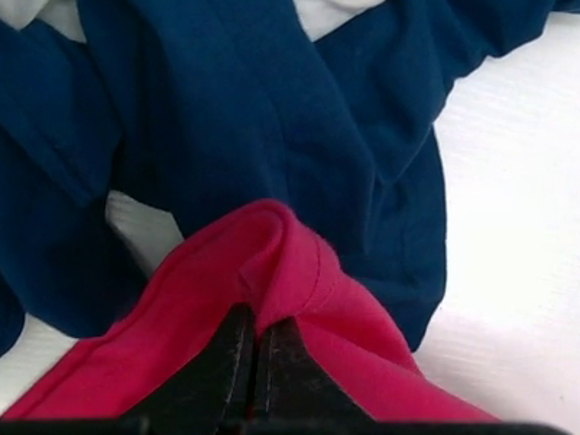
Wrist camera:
sensor-to-point at (197, 383) distance:
8.9 cm
the point at (433, 64) camera distance:
22.9 cm
the navy t-shirt @ (223, 85) observed depth:
15.5 cm
foreground pick, the point at (206, 205) vs the pink-red t-shirt @ (288, 281):
the pink-red t-shirt @ (288, 281)
distance camera to the point at (200, 136):
16.0 cm
